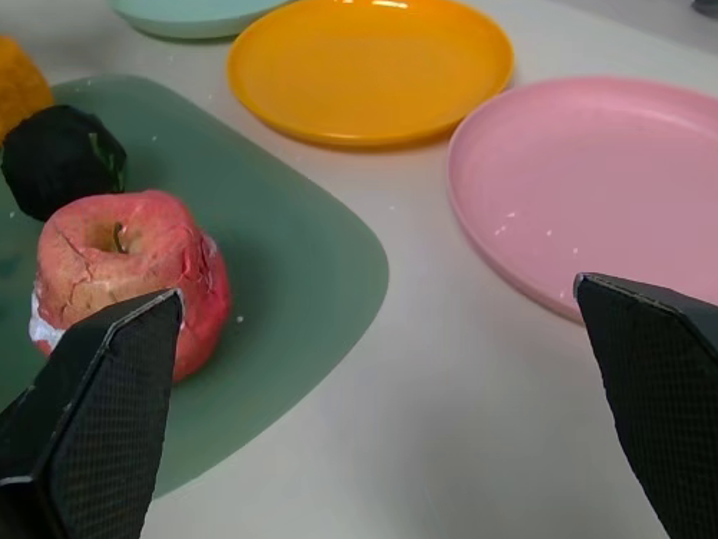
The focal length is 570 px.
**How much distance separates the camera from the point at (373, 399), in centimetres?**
It's roughly 23.6 centimetres from the lens.

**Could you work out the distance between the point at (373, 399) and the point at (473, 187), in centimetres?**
I get 13.9 centimetres.

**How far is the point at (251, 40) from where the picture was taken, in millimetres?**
It's roughly 428 millimetres from the lens.

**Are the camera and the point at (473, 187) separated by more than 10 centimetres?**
Yes

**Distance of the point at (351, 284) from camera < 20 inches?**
Yes

